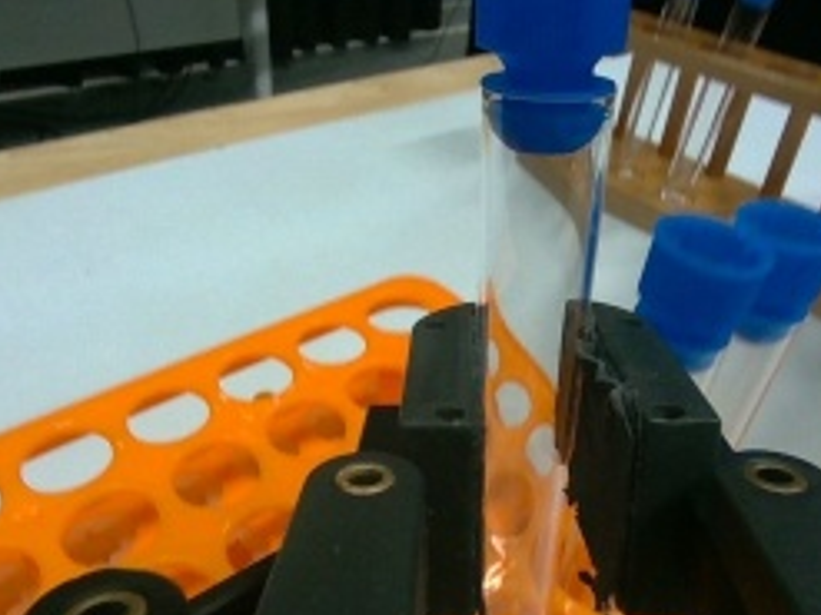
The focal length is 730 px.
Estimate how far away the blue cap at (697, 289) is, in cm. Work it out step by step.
Real size: about 1.4 cm
Edge pixels: (649, 260), (740, 316)
Apparent size = sqrt((740 - 649)^2 + (316 - 260)^2) = 107 px
Depth = focal length * real size / apparent size = 730 * 1.4 / 107 = 9.6 cm
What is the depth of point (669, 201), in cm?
35.0
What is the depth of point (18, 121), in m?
1.772
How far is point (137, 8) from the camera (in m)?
1.564
